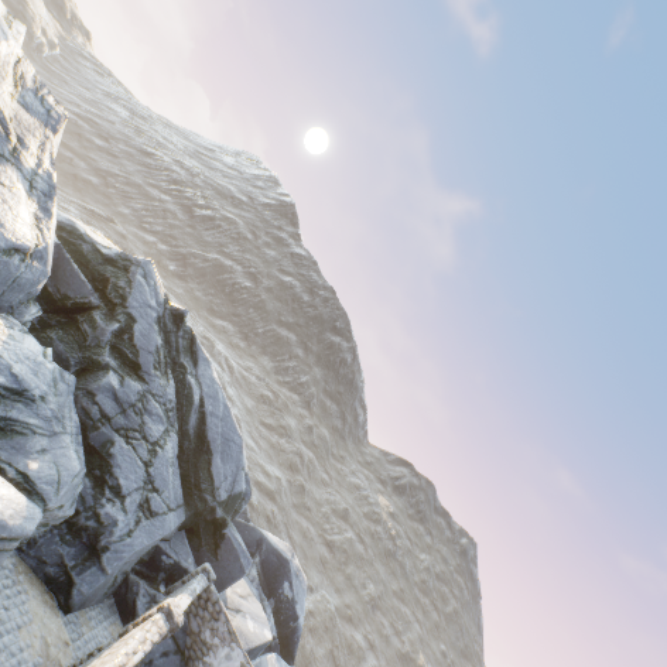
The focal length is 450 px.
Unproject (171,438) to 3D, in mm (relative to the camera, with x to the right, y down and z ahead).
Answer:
(-6397, 4119, 17160)

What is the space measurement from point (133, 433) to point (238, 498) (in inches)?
324

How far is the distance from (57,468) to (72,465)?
549 millimetres

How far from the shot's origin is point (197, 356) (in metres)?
20.4

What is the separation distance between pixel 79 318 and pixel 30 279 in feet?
15.3

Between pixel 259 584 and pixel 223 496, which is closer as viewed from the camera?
pixel 223 496

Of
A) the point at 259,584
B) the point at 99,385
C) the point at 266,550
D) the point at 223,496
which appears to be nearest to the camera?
the point at 99,385

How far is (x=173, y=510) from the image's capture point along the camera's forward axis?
52.4 feet

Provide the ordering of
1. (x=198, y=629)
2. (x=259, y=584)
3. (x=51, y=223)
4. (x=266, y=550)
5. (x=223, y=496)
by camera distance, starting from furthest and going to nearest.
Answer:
(x=266, y=550) → (x=259, y=584) → (x=223, y=496) → (x=198, y=629) → (x=51, y=223)

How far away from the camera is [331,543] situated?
63.3 m

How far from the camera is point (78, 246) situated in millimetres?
18675

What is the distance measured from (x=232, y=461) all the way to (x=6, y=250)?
13.8 metres

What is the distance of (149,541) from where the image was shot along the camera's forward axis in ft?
46.7

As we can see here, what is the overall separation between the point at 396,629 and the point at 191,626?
62.5m

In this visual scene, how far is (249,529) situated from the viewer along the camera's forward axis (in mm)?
26176

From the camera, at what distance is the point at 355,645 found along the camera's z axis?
5102 centimetres

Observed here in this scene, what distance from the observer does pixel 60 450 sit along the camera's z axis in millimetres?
10961

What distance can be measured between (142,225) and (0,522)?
7796 centimetres

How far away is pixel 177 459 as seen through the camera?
1708 cm

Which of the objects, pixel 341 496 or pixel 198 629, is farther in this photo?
pixel 341 496

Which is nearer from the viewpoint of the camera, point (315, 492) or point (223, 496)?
point (223, 496)

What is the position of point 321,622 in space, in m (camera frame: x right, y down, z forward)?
(-1.47, 29.53, 45.80)

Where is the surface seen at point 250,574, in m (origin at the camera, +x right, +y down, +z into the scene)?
(-4.64, 13.18, 24.25)
